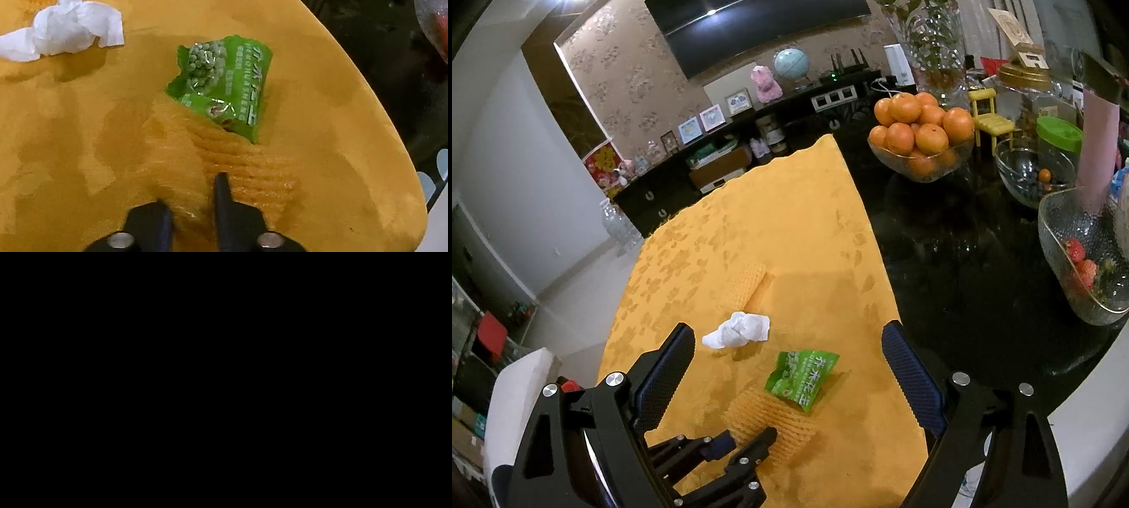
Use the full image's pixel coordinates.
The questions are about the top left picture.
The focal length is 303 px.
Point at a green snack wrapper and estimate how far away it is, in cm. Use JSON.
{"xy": [227, 84], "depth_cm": 14.9}
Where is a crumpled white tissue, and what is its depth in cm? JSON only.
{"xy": [61, 28], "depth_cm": 15.5}
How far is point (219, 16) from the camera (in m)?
0.21
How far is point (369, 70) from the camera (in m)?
0.22
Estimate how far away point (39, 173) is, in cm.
12.6
